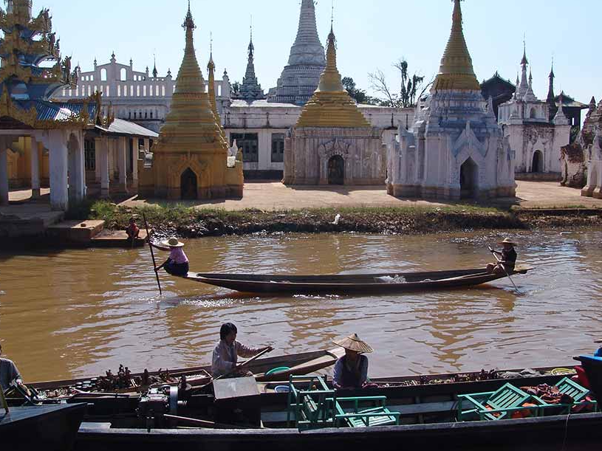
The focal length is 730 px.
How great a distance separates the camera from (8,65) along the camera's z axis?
22.8m

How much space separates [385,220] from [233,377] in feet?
54.3

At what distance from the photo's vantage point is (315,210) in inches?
985

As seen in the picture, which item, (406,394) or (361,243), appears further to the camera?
(361,243)

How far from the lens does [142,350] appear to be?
37.3ft

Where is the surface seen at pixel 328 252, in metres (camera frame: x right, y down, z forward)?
(0.75, 0.76, 20.33)

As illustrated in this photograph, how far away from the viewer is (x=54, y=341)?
38.7ft

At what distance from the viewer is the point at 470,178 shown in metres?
30.2

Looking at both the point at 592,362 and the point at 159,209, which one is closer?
the point at 592,362

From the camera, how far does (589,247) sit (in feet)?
70.9

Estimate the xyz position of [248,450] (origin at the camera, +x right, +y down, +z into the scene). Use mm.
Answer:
(-526, 2260, 7370)

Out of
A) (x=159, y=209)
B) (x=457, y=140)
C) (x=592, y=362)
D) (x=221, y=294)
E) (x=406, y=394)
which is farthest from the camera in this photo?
(x=457, y=140)

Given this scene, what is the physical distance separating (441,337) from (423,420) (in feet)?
13.7

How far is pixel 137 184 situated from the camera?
33.1 meters

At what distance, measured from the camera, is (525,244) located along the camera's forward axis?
22039 millimetres

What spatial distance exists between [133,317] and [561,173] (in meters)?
37.4

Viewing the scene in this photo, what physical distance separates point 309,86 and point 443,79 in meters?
21.0

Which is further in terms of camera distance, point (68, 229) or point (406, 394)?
point (68, 229)

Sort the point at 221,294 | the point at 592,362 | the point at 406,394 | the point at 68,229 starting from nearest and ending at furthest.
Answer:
the point at 592,362 < the point at 406,394 < the point at 221,294 < the point at 68,229

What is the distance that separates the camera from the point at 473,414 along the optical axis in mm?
8214

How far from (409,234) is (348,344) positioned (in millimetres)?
15840

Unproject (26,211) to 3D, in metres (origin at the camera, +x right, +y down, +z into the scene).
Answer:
(-8.41, -0.43, 22.38)

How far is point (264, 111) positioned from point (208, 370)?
3662 cm
